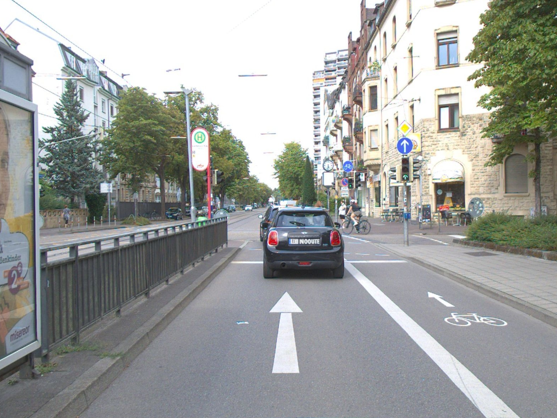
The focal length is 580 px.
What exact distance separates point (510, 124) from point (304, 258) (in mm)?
18128

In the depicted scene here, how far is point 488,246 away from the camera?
1696cm

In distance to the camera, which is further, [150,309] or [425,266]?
[425,266]

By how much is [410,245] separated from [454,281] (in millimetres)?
9158

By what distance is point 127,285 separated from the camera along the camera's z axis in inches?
291

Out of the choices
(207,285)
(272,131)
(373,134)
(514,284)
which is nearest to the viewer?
(514,284)

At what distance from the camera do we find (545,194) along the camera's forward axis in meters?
29.5

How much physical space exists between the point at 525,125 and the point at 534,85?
13.7 metres

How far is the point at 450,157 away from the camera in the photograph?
106 ft

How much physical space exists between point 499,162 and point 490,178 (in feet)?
3.08

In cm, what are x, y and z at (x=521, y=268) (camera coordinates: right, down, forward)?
(503, 116, 1168)

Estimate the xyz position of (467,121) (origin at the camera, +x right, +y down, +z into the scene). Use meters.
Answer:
(10.60, -4.70, 31.87)

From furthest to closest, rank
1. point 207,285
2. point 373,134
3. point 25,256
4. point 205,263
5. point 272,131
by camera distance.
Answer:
1. point 272,131
2. point 373,134
3. point 205,263
4. point 207,285
5. point 25,256

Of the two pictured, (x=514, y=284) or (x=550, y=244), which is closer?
(x=514, y=284)

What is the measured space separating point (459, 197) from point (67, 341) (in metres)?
36.8

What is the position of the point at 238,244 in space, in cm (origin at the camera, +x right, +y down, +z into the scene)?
(-142, 123, 2096)

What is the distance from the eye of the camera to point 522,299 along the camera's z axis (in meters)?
8.57

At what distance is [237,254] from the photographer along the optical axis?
17386 millimetres

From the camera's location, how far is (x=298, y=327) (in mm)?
7020

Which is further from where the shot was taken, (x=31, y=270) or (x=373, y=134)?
(x=373, y=134)

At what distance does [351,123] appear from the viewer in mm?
68841

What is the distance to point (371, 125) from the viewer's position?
47.6 meters

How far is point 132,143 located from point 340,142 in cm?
3036
